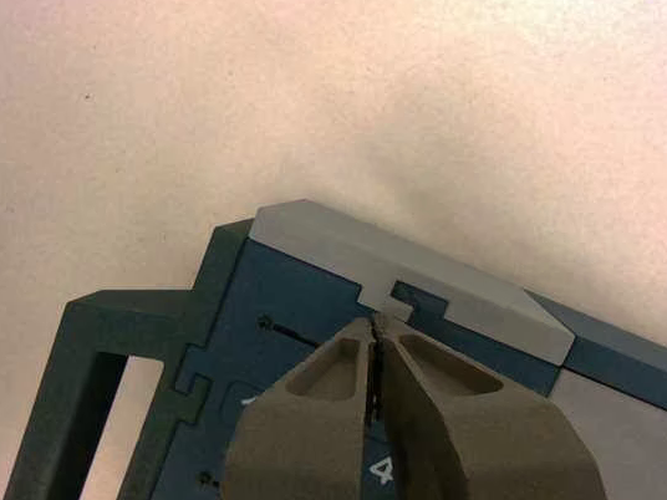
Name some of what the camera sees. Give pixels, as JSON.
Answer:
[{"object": "pale knob", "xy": [386, 306]}]

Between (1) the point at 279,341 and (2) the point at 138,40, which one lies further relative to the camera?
(2) the point at 138,40

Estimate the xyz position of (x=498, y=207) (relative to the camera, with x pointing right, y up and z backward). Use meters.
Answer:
(0.074, 0.019, -0.236)

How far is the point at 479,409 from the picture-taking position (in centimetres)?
8.2

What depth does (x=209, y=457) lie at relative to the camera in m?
0.169

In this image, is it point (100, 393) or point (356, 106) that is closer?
point (100, 393)

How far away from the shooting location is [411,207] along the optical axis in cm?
24.1

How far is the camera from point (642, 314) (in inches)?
9.21

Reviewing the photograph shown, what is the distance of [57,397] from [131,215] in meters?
0.105

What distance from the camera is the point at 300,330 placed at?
0.161 meters

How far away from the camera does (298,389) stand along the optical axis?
0.299ft

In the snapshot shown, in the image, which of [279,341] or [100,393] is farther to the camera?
[100,393]

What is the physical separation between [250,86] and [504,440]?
207 millimetres

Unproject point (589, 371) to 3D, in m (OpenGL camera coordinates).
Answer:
(0.075, -0.035, -0.153)

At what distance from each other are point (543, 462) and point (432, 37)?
203 millimetres

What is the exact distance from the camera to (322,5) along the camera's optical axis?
9.26 inches

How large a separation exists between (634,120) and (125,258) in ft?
0.792

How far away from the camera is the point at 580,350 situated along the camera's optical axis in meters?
0.153
